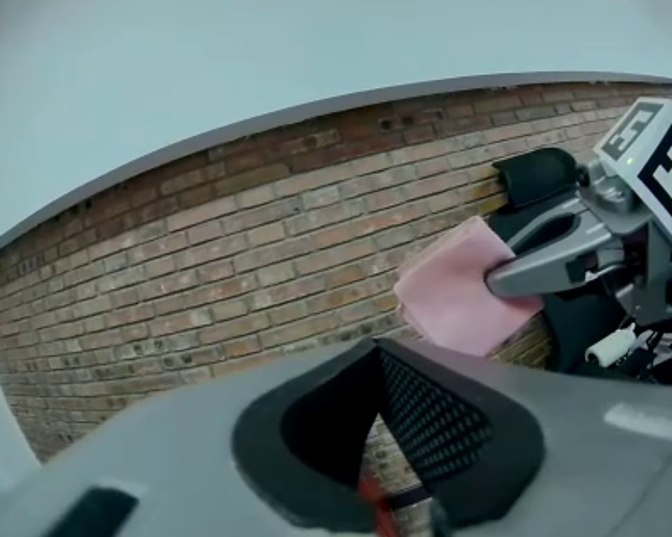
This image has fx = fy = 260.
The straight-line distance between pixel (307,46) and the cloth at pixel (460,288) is seventy-two centimetres.
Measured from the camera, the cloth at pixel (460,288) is twenty centimetres away.
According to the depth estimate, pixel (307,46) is fifty-three centimetres from the camera.
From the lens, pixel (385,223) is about seventy-three centimetres away.
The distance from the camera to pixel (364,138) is seventy-one centimetres.
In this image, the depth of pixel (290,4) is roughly fifty-one centimetres.
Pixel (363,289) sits seventy-six centimetres from the camera.
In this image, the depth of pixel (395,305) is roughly seventy-six centimetres.
